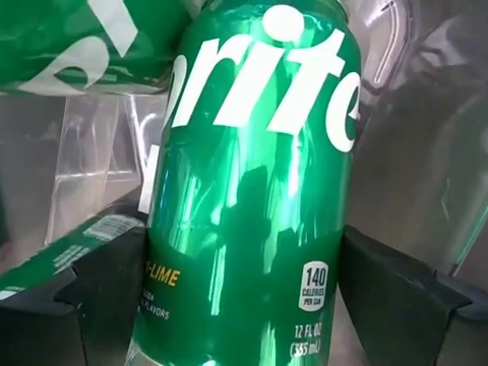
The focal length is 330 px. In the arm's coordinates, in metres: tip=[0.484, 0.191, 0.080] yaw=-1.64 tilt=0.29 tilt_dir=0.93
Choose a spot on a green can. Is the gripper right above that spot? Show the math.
Green can: pixel (250, 193)
Going straight down, the gripper lands at: (243, 243)
Offset right in the picture ≈ 0.005 m
Offset up in the picture ≈ 0.022 m
Picture right, in the arm's axes = (cos(yaw), sin(yaw)) = (cos(-1.64), sin(-1.64)) = (-0.069, -0.998)
Picture up, in the arm's axes = (-sin(yaw), cos(yaw)) = (0.998, -0.069)
Move = offset right * picture right + offset up * picture up = 0.005 * (-0.069, -0.998) + 0.022 * (0.998, -0.069) = (0.022, -0.007) m
Target = tip + move = (0.484, 0.191) + (0.022, -0.007) = (0.506, 0.184) m
Length of the move = sqrt(0.022^2 + (-0.007)^2) = 0.023 m
Lined up (within 0.02 m)? 0.023 >= 0.02, so no
